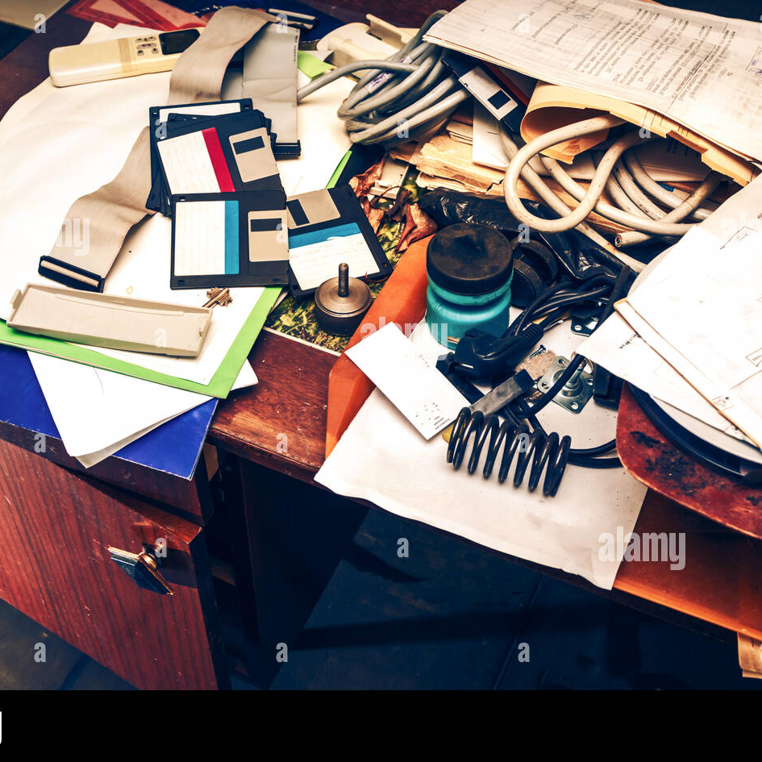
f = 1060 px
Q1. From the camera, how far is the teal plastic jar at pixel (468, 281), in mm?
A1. 764 millimeters

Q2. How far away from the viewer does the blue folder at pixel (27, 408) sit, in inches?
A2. 31.3 inches

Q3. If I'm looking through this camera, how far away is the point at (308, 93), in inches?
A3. 38.2 inches

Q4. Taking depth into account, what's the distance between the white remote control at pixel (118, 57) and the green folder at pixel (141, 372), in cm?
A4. 38.4 centimeters

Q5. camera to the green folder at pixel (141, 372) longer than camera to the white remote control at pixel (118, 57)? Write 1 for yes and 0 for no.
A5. 0

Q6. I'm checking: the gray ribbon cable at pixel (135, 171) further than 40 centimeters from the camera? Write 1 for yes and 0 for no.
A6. 1

